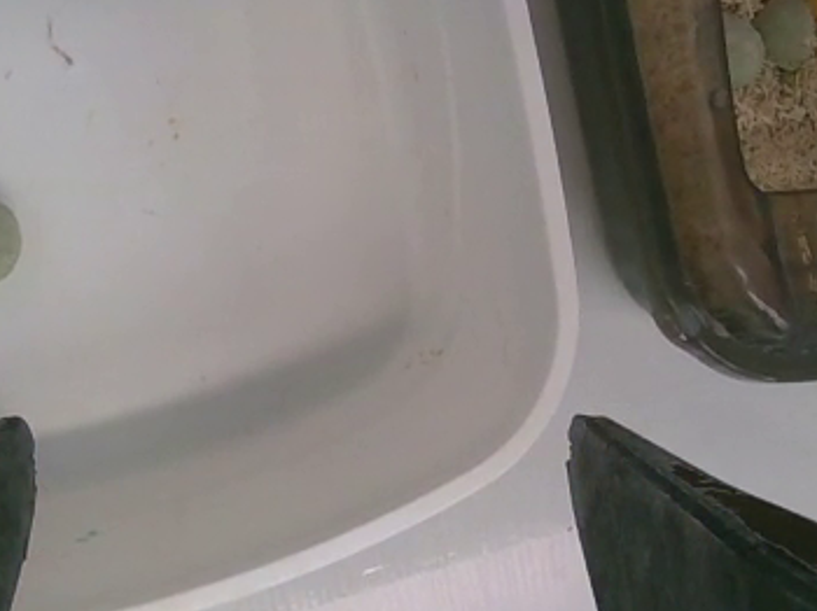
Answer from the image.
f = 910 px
In gripper-forward terms, how far away is the white tub at <194, 12> from the tips? Reply in plain English.
Approx. 23 centimeters.
How far should the hand move laterally to line up with the white tub at <194, 12>? Reply in plain English.
About 4 centimeters left.
